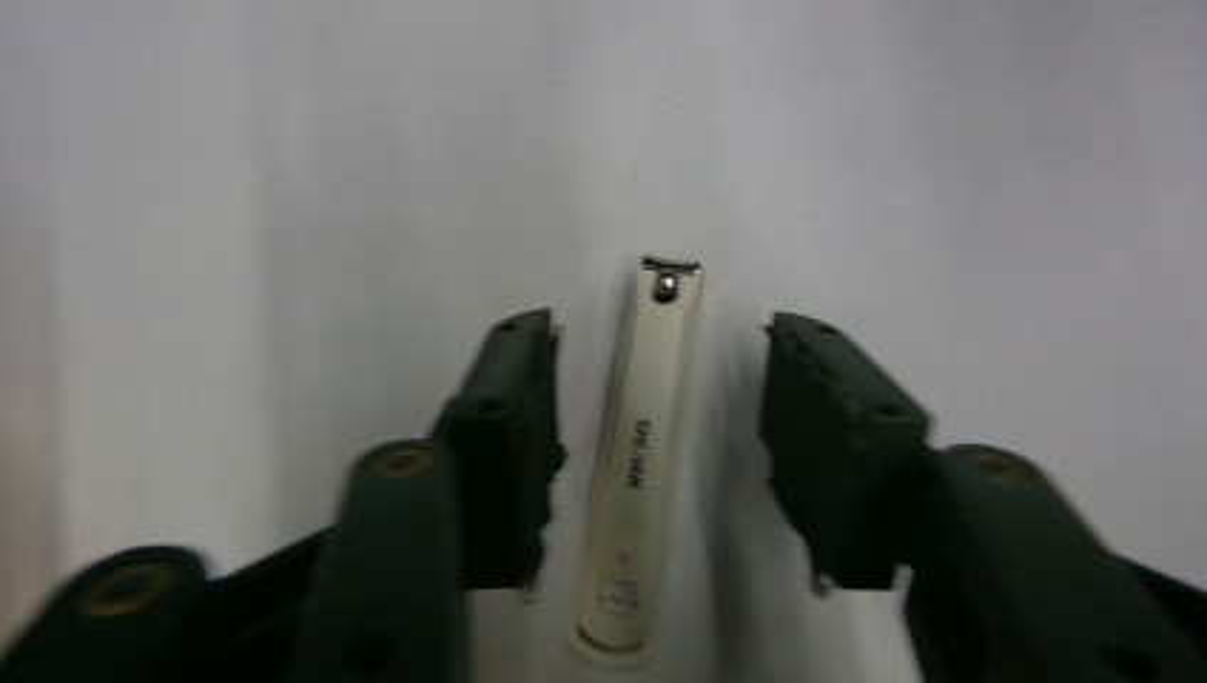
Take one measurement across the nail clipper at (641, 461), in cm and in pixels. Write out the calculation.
True span ≈ 1.5 cm
Edge pixels: (596, 454), (674, 467)
Apparent span = √((674 − 596)² + (467 − 454)²) = 79 px
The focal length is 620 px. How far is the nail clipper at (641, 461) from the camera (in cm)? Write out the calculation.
Depth = focal length × true span ÷ apparent span = 620 × 1.5 ÷ 79 = 11.8 cm
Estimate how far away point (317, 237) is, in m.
0.131
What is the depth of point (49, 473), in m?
0.131
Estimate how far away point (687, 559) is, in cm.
11.4
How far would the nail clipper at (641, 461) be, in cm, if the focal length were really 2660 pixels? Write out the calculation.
Depth = focal length × true span ÷ apparent span = 2660 × 1.5 ÷ 79 = 50.5 cm
